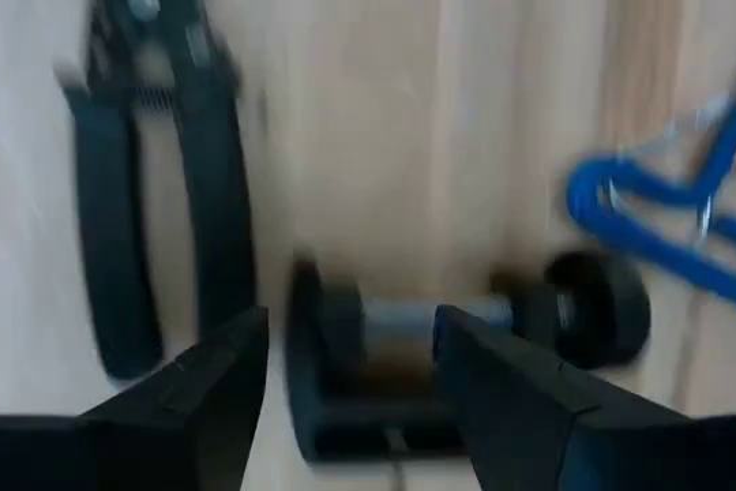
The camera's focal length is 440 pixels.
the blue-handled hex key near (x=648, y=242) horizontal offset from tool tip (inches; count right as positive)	4.2
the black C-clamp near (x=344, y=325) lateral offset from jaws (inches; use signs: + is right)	-0.1
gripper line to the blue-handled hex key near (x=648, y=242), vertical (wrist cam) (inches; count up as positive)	0.2
